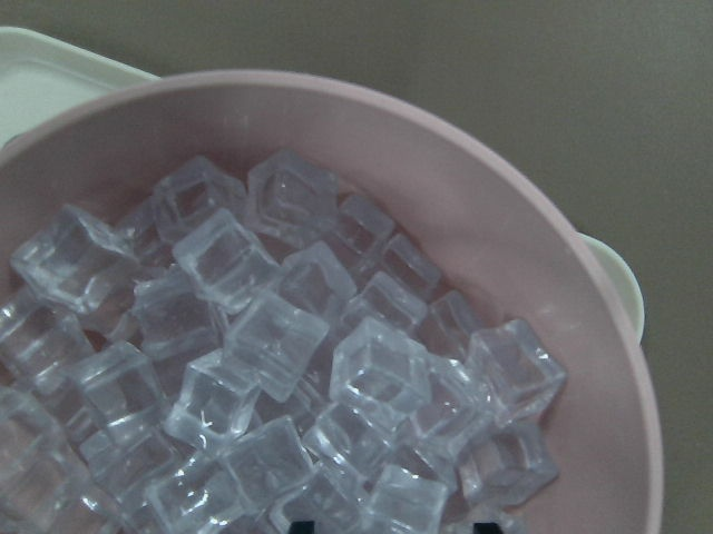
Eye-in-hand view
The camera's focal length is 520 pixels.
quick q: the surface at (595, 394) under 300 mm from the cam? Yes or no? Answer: yes
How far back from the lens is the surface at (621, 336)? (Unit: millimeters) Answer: 125
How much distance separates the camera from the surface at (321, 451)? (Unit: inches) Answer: 6.2
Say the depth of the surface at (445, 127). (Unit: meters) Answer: 0.123
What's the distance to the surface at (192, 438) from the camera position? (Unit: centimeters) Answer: 16.1
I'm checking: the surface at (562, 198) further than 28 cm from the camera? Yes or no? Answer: no
